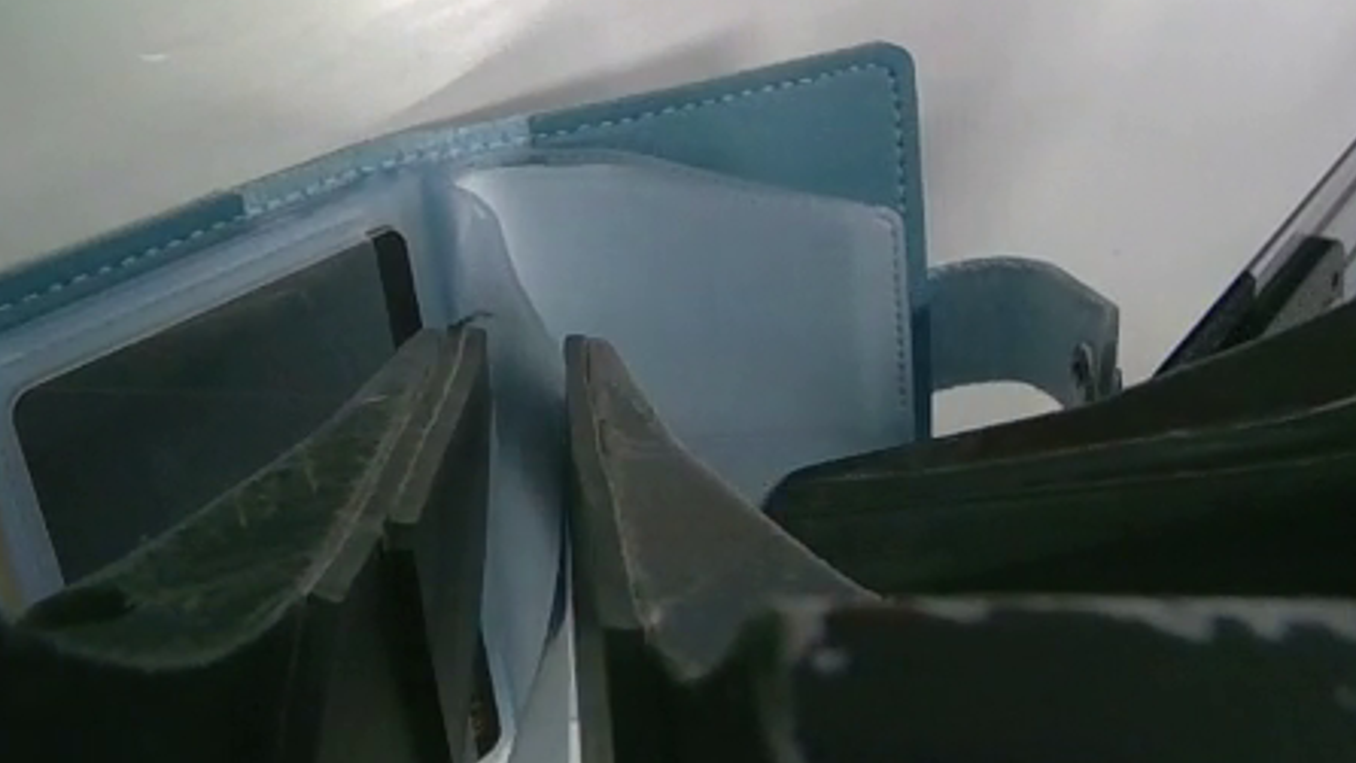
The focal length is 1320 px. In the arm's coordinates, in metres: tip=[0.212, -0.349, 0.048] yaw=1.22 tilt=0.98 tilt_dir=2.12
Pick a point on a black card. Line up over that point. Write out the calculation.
Black card: pixel (199, 414)
Spot straight below the gripper: (359, 303)
Gap right in the picture ≈ -0.023 m
Gap up in the picture ≈ -0.010 m
Picture right, in the arm's axes = (cos(yaw), sin(yaw)) = (cos(1.22), sin(1.22)) = (0.344, 0.939)
Picture up, in the arm's axes = (-sin(yaw), cos(yaw)) = (-0.939, 0.344)
Move = gap right * picture right + gap up * picture up = -0.023 * (0.344, 0.939) + (-0.010) * (-0.939, 0.344) = (0.001, -0.025) m
New position = tip + move = (0.212, -0.349) + (0.001, -0.025) = (0.213, -0.374) m
Length of the move = sqrt(0.001^2 + (-0.025)^2) = 0.025 m
Lined up before the move (within 0.02 m)? 0.025 >= 0.02, so no
